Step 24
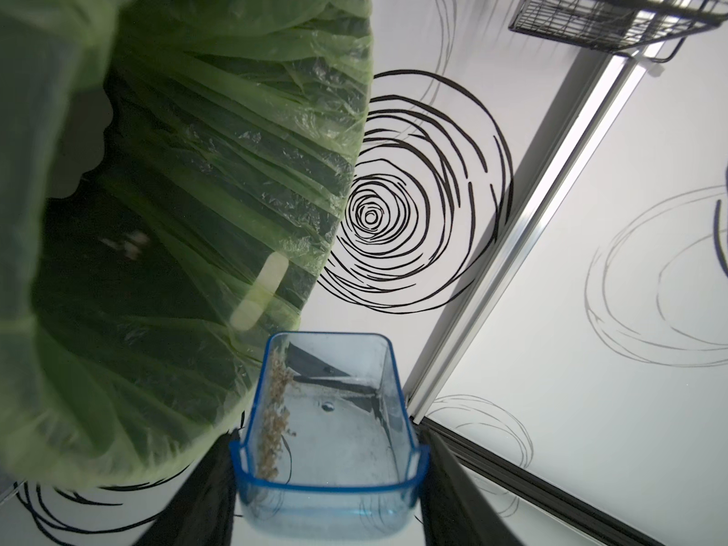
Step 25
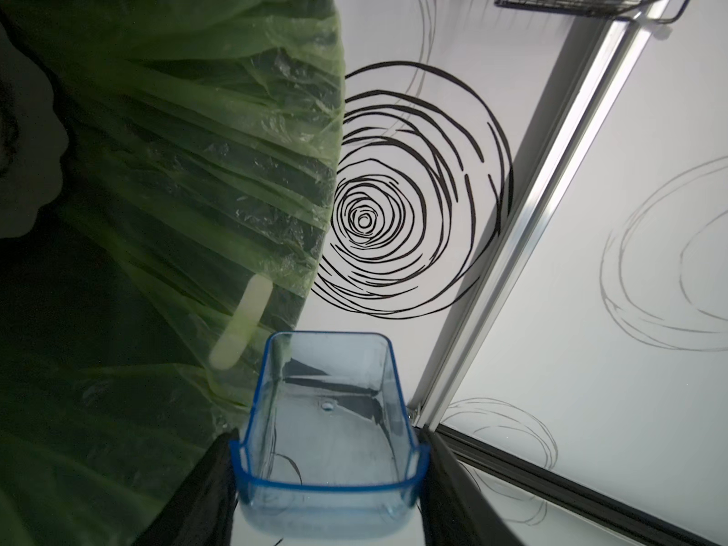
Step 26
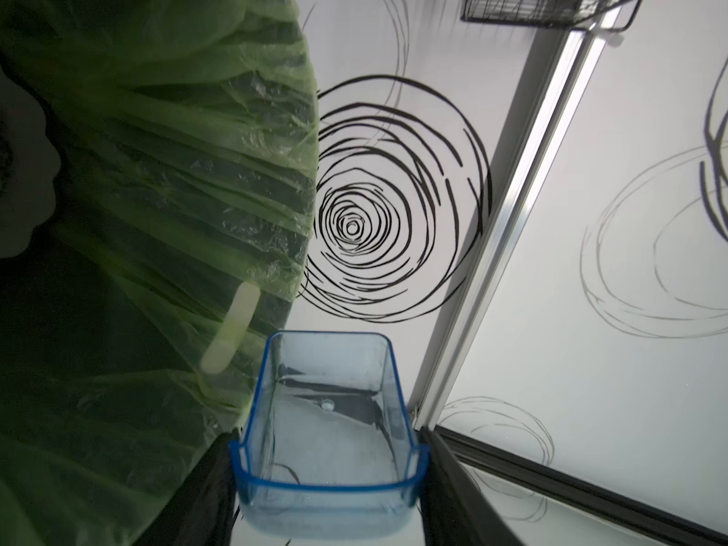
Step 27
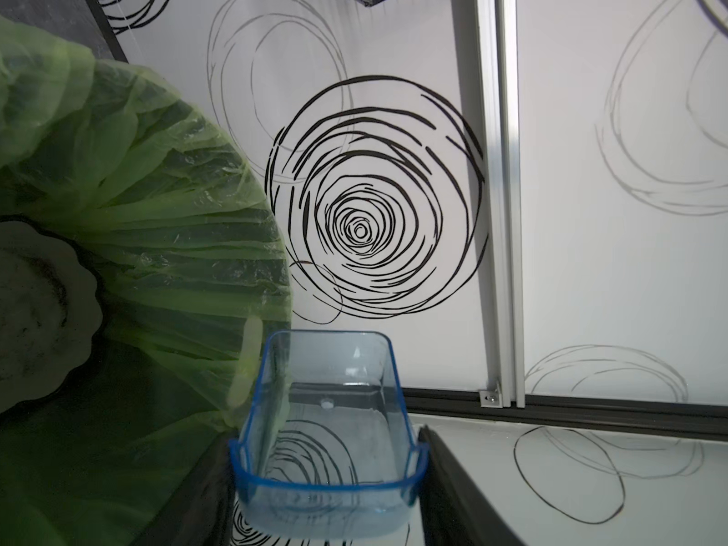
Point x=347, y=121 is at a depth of 14.6 inches.
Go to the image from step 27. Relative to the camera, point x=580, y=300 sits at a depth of 16.7 inches.
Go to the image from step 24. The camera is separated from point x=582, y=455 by 20.4 inches.
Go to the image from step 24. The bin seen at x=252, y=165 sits 8.3 inches from the camera.
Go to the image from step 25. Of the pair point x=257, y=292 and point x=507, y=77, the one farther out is point x=507, y=77.
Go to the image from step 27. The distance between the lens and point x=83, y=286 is 10.1 inches.
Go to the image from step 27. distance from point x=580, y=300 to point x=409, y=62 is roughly 13.4 inches
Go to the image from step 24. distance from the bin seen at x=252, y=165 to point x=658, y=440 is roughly 24.1 inches
